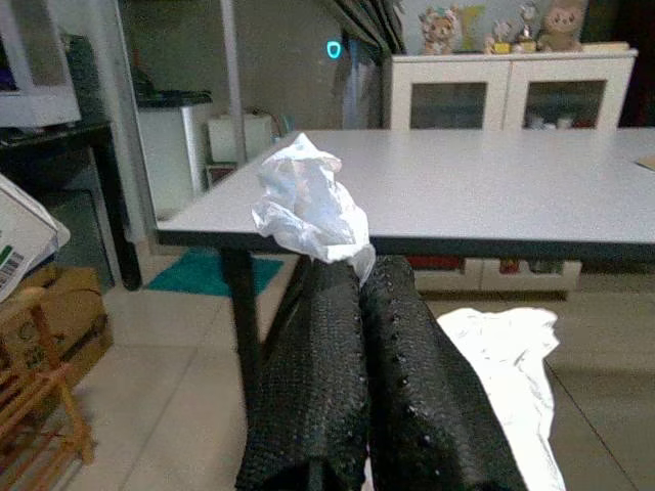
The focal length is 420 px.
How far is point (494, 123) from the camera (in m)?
1.292
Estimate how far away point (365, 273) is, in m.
0.086
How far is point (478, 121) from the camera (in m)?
1.305
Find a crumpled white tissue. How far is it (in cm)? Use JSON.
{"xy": [307, 204], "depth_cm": 8.9}
